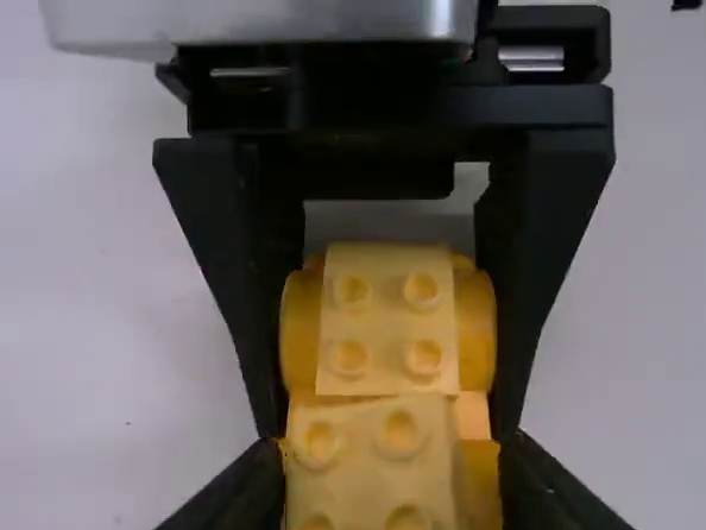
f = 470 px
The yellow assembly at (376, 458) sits 0.009 meters from the gripper's fingertips.
